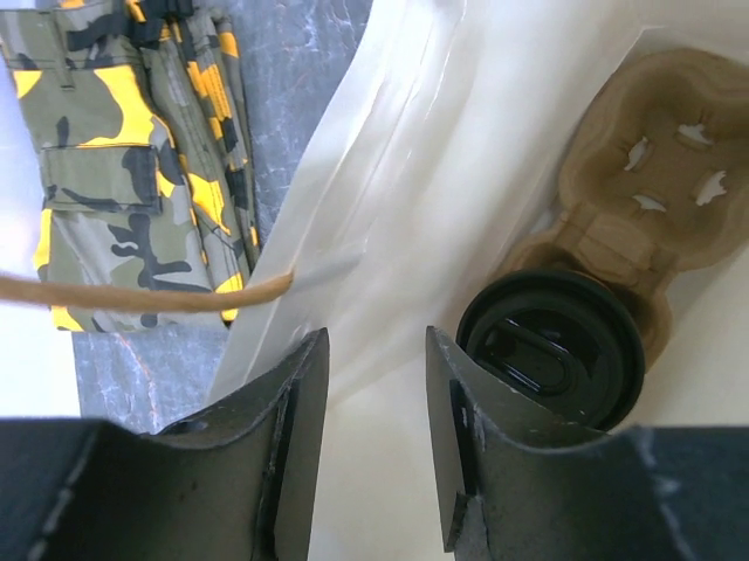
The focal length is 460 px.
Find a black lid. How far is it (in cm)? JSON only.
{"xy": [550, 332], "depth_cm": 21.2}
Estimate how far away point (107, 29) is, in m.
0.35
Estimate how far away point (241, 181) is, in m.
0.39
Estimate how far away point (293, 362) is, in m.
0.11
